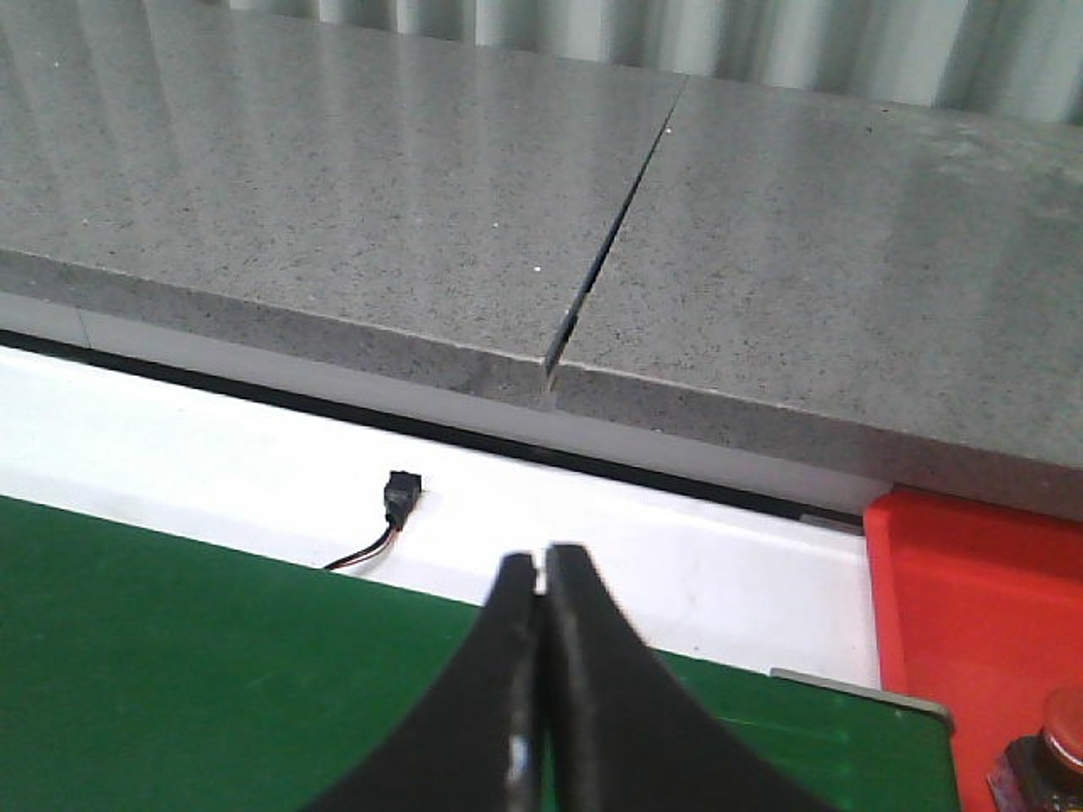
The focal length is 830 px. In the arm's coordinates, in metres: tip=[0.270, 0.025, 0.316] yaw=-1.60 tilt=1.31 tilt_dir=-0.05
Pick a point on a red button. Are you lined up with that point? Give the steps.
Red button: at (1056, 733)
Going straight down, the gripper lands: below the picture
Error right in the picture ≈ 0.235 m
Error up in the picture ≈ 0.131 m
Picture right, in the arm's axes = (cos(yaw), sin(yaw)) = (cos(-1.60), sin(-1.60)) = (-0.029, -1.000)
Picture up, in the arm's axes = (-sin(yaw), cos(yaw)) = (1.000, -0.029)
Move = error right × picture right + error up × picture up = 0.235 × (-0.029, -1.000) + 0.131 × (1.000, -0.029) = (0.124, -0.239) m
Target = tip + move = (0.270, 0.025) + (0.124, -0.239) = (0.394, -0.214) m
Length of the move = √(0.124² + (-0.239)²) = 0.269 m
Lined up (within 0.02 m)? 0.269 ≥ 0.02, so no
